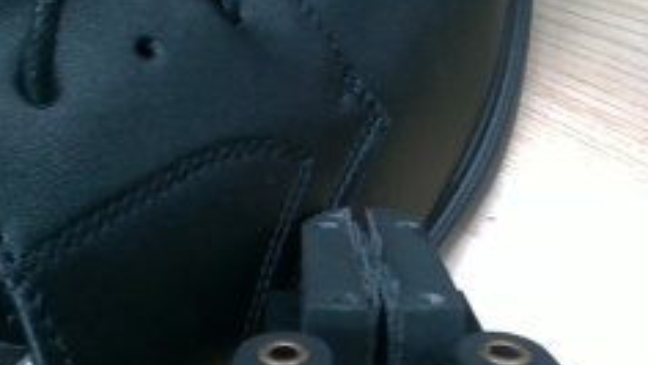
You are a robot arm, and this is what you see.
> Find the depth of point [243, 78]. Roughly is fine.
9 centimeters
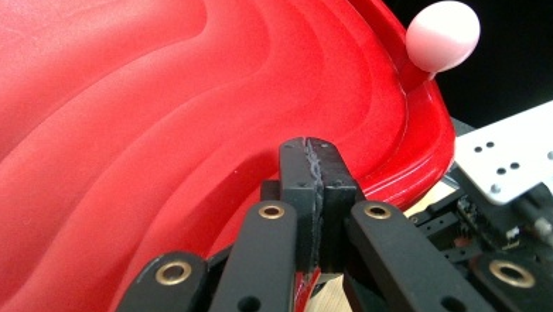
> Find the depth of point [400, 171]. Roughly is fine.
11 centimeters
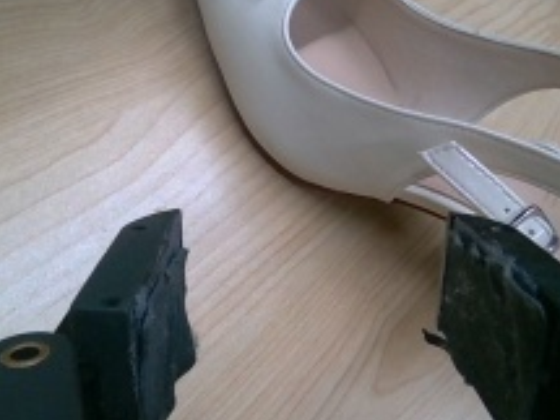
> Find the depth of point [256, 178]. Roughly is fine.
21 centimeters
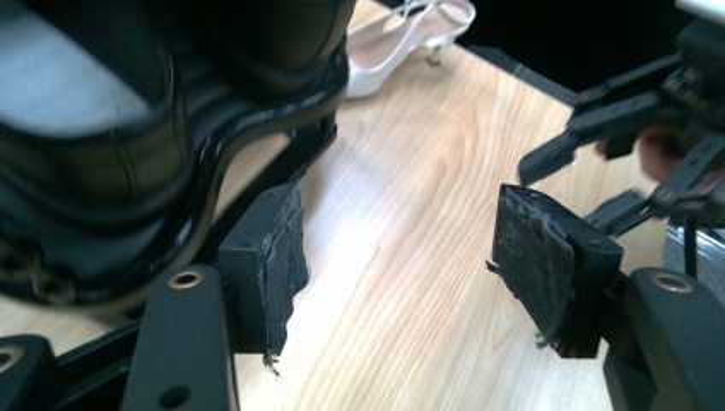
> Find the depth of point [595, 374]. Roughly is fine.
32 centimeters
